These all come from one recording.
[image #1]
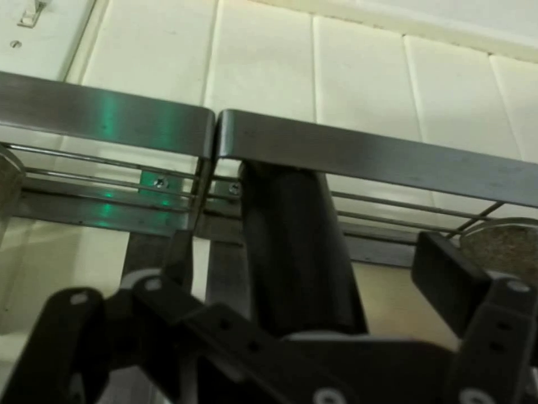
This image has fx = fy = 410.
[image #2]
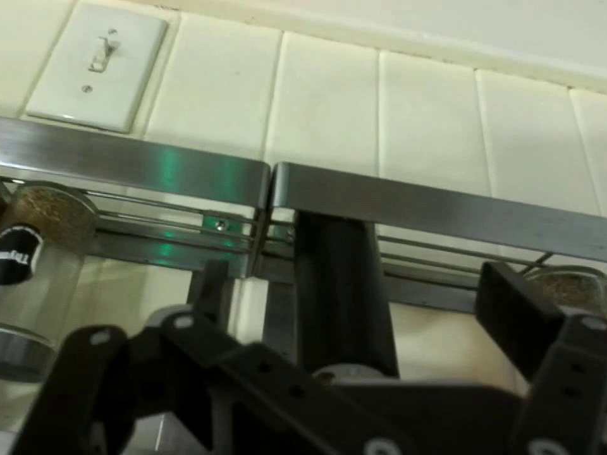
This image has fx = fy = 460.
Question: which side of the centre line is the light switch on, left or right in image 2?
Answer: left

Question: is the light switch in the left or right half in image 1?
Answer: left

